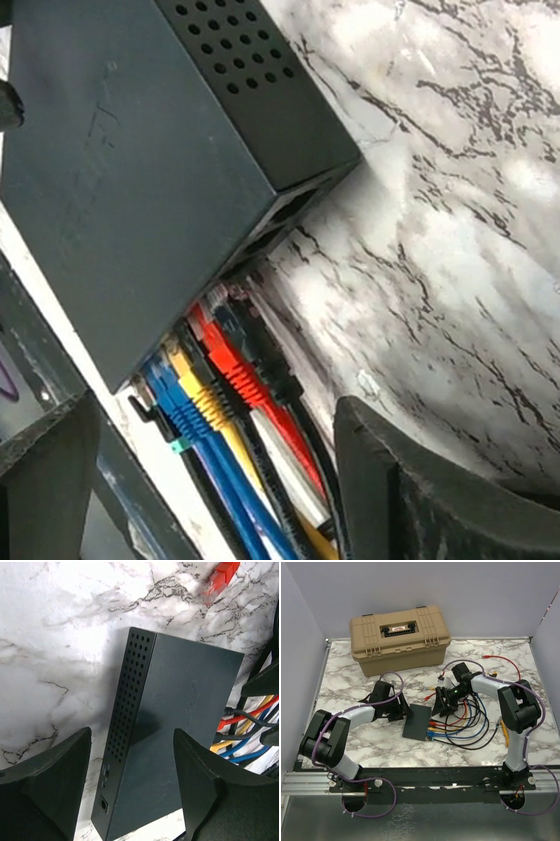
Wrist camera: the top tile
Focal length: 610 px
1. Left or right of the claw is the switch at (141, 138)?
Left
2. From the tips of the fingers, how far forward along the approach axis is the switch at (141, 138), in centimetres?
About 4.8 centimetres
